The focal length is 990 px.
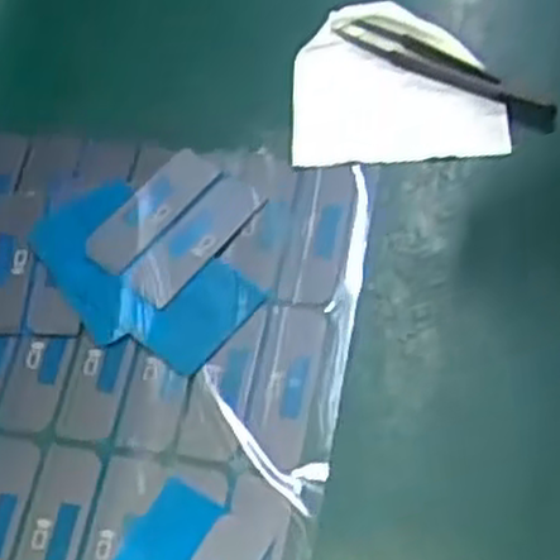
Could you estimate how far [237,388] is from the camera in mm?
407

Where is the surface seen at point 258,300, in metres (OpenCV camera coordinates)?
(-0.009, 0.009, 0.424)

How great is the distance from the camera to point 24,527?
1.265 ft

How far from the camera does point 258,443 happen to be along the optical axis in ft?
1.293

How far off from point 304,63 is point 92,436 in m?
0.207

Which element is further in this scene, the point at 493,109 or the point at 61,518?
the point at 493,109

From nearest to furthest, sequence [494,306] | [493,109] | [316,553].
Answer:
[316,553]
[494,306]
[493,109]

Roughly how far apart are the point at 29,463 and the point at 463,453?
0.566ft

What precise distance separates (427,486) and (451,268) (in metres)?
0.101

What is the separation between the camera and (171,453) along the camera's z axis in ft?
1.292

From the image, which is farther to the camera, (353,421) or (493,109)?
(493,109)

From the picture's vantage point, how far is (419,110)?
0.472m

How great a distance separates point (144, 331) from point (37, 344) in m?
0.048

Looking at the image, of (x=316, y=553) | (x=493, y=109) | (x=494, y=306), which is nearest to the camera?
(x=316, y=553)

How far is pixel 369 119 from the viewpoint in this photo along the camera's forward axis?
1.563ft

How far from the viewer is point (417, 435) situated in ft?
1.263

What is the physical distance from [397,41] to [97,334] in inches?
7.78

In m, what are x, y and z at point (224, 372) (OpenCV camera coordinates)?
(-0.023, 0.038, 0.410)

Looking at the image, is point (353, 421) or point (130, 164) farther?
point (130, 164)

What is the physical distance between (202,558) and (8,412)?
0.342ft

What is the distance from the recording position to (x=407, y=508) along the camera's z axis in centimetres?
37.3

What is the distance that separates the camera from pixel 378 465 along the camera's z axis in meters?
0.380

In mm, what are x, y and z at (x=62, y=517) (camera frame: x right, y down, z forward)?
(-85, 93, 385)
